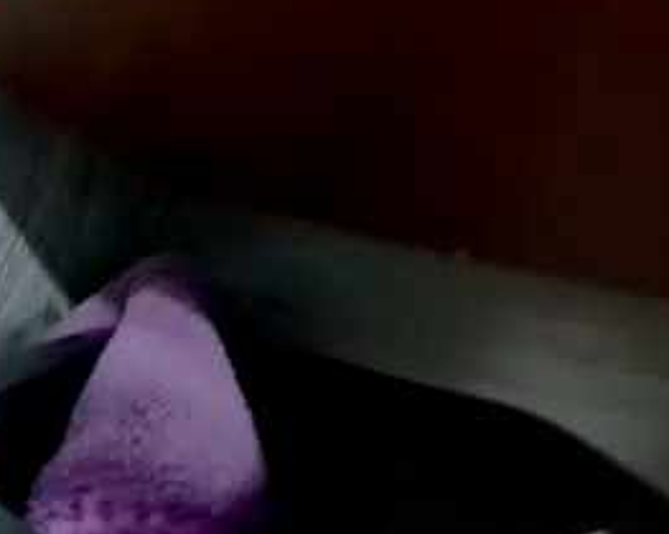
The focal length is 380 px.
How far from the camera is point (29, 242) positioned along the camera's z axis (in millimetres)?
101

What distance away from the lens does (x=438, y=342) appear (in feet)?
0.469

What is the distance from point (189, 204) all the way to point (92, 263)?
0.174 feet

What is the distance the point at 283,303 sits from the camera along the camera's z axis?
0.156 meters

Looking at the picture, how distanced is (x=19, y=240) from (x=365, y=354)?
0.410ft

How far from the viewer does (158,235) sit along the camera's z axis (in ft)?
0.540

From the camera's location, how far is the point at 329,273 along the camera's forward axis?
15.3cm

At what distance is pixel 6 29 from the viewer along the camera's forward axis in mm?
41

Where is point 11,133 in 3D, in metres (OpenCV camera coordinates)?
(-0.093, -0.034, 0.081)

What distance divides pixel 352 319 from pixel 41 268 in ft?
0.368

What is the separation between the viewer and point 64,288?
0.404 feet

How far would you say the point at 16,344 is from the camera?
109 millimetres

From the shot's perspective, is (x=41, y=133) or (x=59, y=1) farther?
(x=41, y=133)

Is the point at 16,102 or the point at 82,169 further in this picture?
the point at 82,169

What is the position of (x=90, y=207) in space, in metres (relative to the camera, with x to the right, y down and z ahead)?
(-0.088, -0.018, 0.122)

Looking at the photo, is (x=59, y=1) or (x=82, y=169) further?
(x=82, y=169)

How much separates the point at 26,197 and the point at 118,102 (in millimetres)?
57

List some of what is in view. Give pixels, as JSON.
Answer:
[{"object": "purple cloth", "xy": [151, 441]}]
